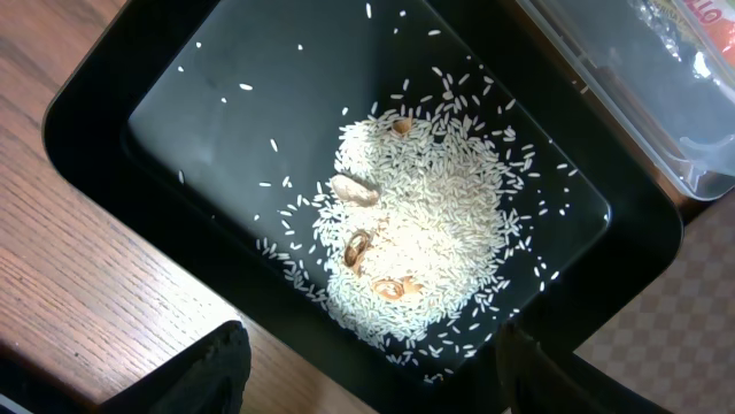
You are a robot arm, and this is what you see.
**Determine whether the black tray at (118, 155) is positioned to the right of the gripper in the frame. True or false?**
False.

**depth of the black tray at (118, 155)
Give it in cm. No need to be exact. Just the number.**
20

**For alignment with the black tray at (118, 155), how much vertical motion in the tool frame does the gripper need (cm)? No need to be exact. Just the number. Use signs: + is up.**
1

